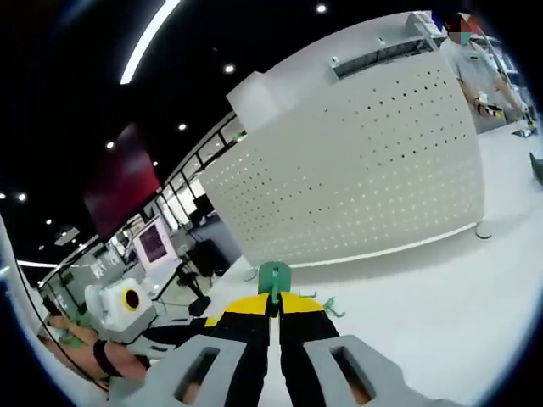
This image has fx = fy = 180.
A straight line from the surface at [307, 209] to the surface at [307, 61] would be 283.1 cm long.
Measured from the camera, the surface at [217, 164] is 46.5 cm away.
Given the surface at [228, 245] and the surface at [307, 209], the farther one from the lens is the surface at [228, 245].
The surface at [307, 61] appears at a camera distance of 202.8 cm.
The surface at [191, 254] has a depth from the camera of 266.3 cm.
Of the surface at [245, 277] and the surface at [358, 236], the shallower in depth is the surface at [358, 236].
